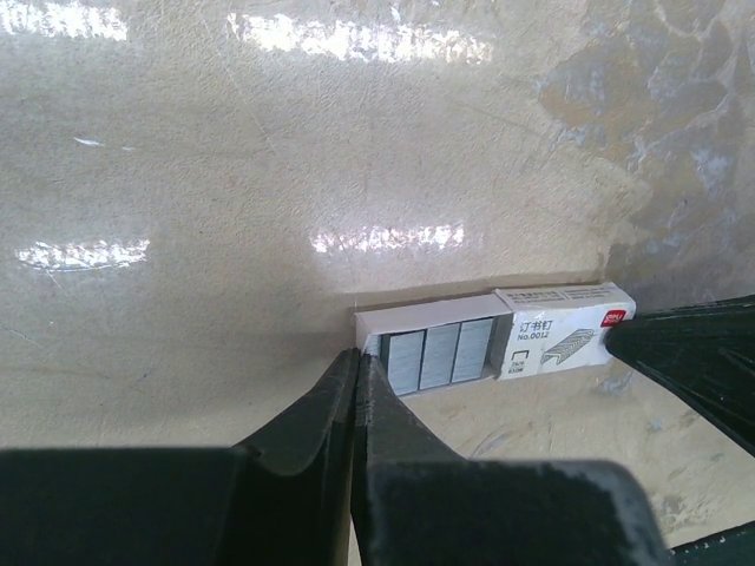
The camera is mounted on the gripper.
**Question:** Euclidean distance, fingertips → the white box at (562,323)? Answer in cm.
**Answer:** 7.6 centimeters

